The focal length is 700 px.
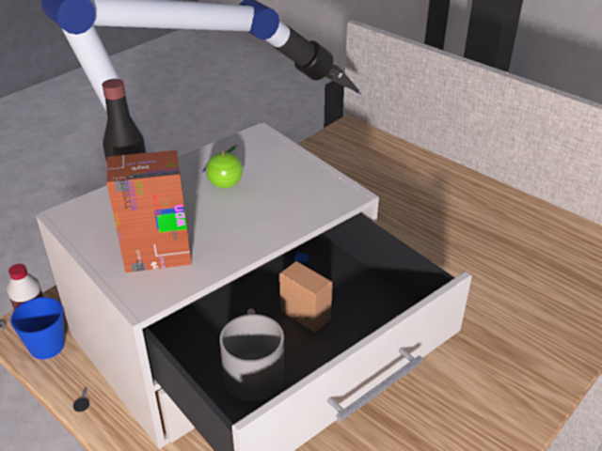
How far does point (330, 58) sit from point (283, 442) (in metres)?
0.842

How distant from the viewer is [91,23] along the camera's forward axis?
1076mm

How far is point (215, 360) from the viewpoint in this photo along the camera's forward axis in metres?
1.043

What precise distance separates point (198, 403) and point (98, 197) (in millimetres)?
422

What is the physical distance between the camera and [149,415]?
3.455ft

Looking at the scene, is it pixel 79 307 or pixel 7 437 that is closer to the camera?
pixel 79 307

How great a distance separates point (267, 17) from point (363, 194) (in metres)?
0.411

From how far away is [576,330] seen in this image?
4.239 feet

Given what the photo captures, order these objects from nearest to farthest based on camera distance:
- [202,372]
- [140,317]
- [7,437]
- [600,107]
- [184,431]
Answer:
[140,317], [202,372], [184,431], [600,107], [7,437]

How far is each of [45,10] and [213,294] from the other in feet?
1.699

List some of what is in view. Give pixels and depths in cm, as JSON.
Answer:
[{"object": "box", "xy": [306, 296], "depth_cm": 105.4}, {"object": "cup", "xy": [39, 319], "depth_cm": 125.8}, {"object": "key", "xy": [81, 402], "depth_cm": 115.8}, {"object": "mug", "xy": [252, 346], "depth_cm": 103.8}]

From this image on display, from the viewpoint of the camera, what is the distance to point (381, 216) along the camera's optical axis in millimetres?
1559

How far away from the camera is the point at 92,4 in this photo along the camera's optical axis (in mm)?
1061

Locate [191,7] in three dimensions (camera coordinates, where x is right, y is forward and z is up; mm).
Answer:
(-190, 1206, 378)

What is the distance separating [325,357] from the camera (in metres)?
1.048

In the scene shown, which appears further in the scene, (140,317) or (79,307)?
(79,307)

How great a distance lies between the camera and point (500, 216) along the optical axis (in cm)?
156.1

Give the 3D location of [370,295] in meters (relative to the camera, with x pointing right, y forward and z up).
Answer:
(0.115, 1.152, -0.116)
